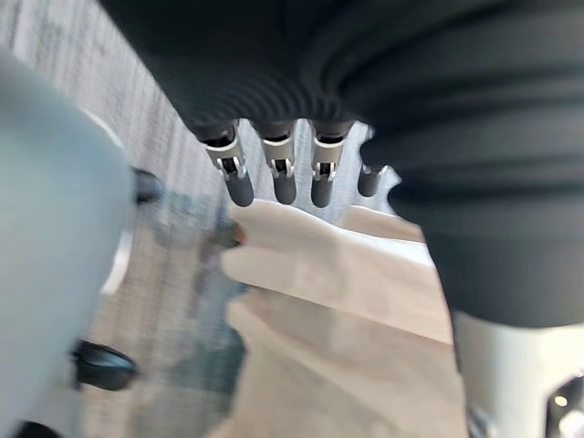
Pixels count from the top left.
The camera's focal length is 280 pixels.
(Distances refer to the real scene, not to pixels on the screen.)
dist the spot at column 107, row 422 to the spot at column 236, row 93? Answer in a sentence.
Answer:
distance from the spot at column 107, row 422 to the spot at column 236, row 93 is roughly 72.5cm
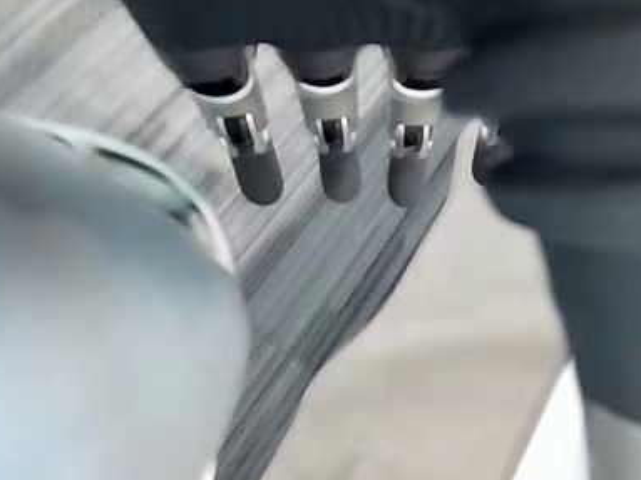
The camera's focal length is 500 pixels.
dist the spot at column 633, row 472 to the spot at column 29, row 434? Answer in a sentence.
Answer:
distance from the spot at column 633, row 472 to the spot at column 29, row 434 is roughly 12.1cm
